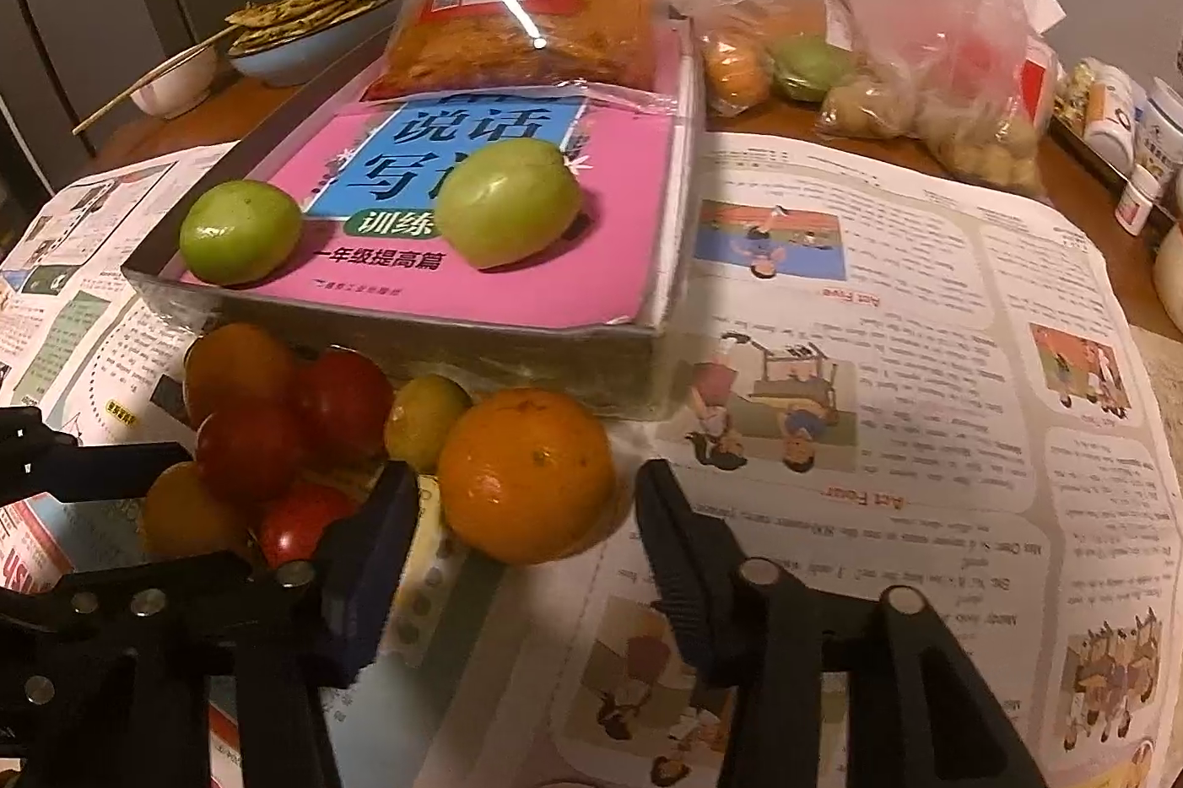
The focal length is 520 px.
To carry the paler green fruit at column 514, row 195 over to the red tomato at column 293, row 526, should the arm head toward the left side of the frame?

yes

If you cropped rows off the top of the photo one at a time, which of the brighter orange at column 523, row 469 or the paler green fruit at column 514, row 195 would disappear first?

the paler green fruit

